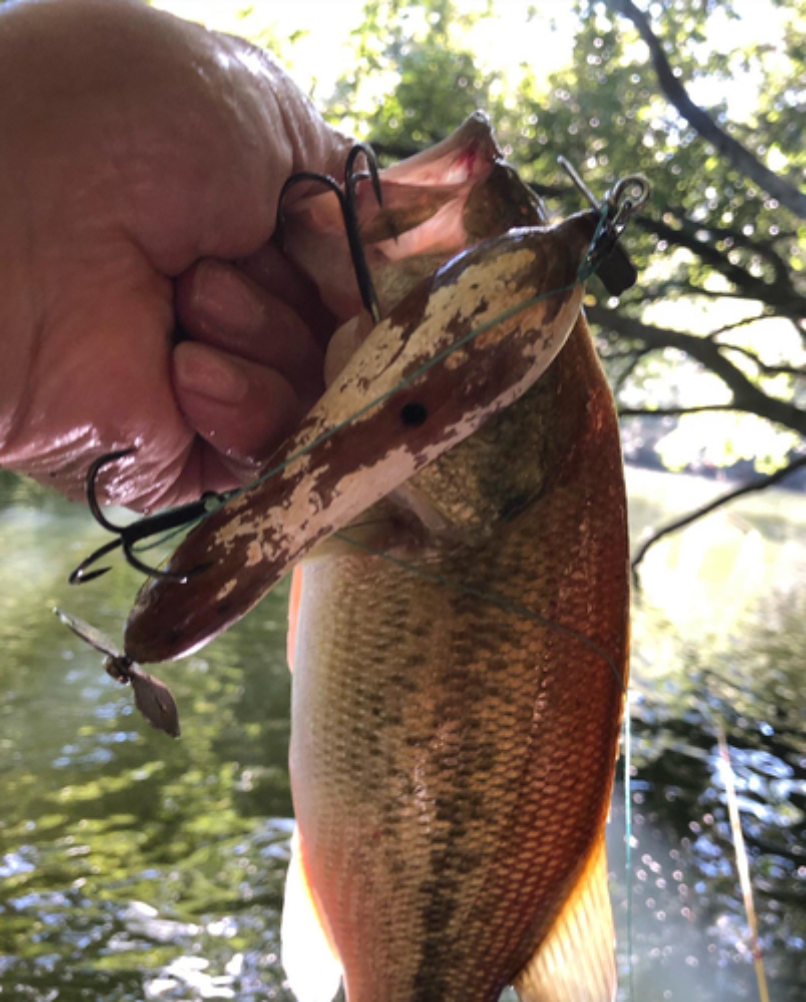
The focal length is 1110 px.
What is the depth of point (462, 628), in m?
0.235
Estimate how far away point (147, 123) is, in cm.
19.7
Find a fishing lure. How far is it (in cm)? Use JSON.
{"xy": [404, 407], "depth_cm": 17.5}
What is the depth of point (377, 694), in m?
0.242
